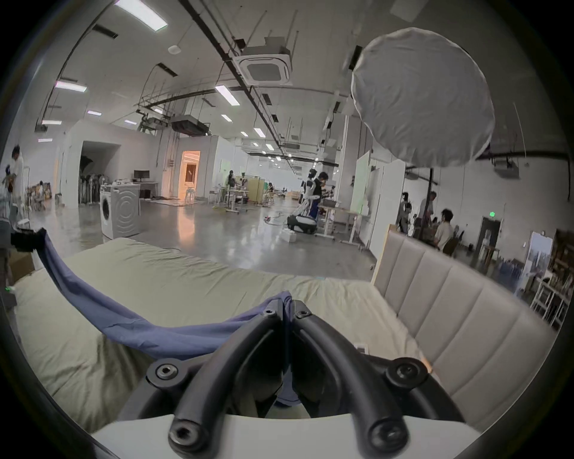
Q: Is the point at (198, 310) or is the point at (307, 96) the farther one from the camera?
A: point at (307, 96)
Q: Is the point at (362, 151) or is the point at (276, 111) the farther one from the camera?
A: point at (276, 111)
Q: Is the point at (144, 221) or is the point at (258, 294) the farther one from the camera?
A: point at (144, 221)
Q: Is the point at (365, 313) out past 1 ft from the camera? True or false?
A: true
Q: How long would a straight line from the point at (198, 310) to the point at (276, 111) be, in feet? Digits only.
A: 28.6
